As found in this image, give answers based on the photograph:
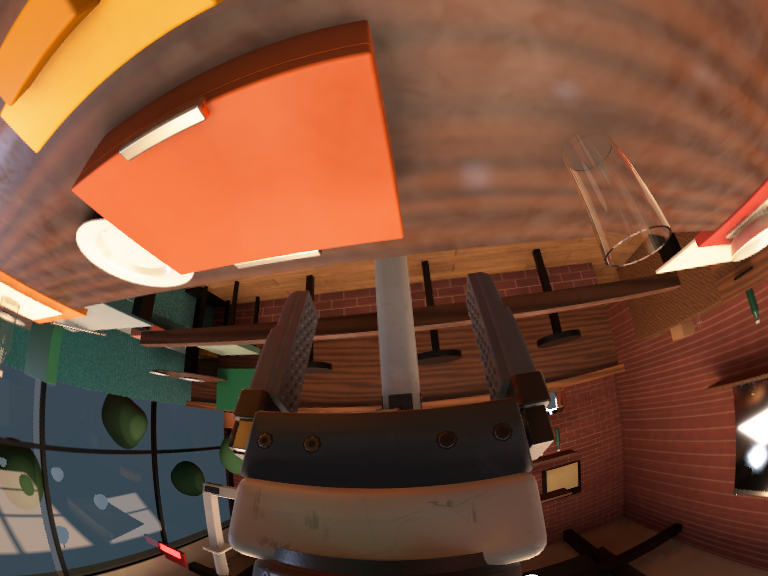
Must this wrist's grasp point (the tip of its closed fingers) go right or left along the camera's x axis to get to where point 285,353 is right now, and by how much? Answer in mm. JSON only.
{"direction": "left", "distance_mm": 37}

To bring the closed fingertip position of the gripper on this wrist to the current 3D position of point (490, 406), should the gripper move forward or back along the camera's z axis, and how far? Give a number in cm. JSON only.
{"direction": "back", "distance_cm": 6.7}

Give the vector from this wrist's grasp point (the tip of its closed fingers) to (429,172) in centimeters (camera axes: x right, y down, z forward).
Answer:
(3.5, -9.9, 9.8)

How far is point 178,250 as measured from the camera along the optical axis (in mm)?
197

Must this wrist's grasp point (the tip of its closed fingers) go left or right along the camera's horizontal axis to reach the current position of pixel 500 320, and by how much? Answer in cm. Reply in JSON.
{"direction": "right", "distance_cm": 3.9}

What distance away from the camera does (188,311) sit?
7.196 feet

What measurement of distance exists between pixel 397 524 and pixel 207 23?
0.721 ft

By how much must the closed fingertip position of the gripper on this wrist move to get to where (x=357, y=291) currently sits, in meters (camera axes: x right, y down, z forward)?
(-0.222, 0.026, 2.306)

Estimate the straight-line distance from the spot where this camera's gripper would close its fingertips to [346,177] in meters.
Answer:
0.071

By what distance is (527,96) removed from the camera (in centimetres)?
15.5

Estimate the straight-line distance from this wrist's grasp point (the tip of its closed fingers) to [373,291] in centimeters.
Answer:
228.7

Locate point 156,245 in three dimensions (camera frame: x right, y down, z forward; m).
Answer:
(-0.182, -0.034, 0.185)

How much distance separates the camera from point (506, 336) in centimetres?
9.1

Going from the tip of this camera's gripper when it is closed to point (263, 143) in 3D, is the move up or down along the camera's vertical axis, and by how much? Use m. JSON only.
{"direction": "up", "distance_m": 0.074}

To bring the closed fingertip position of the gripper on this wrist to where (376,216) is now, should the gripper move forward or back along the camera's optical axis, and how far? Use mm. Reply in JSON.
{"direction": "forward", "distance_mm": 56}

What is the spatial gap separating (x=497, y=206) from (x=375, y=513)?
28.3 centimetres

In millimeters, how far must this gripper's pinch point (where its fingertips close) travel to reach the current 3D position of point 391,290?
620

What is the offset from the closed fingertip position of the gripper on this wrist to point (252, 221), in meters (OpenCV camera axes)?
(-0.089, -0.047, 0.048)

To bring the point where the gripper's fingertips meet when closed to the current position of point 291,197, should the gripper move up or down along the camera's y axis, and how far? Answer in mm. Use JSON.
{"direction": "up", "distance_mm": 57}

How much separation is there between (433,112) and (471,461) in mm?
197
